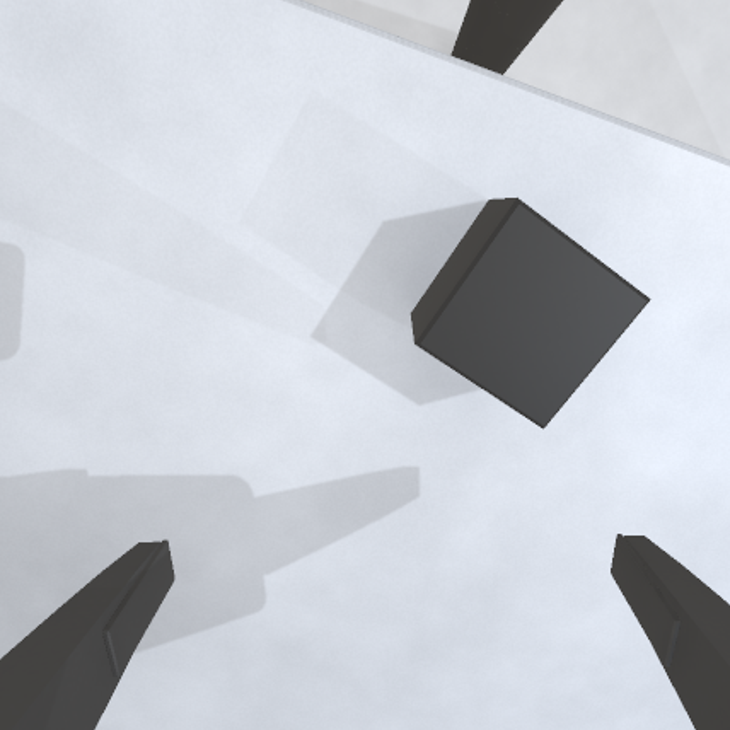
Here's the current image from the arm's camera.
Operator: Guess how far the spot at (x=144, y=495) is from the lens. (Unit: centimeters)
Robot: 17.0 centimeters.
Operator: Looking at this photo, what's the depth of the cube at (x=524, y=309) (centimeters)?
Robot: 11.0 centimeters.
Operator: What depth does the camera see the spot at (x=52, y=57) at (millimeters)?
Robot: 136 millimeters.
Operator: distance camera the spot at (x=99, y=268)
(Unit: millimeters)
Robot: 150 millimeters.
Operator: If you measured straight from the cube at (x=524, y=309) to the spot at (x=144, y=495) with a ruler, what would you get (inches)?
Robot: 5.2 inches.
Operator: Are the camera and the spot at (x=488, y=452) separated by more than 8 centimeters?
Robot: Yes.
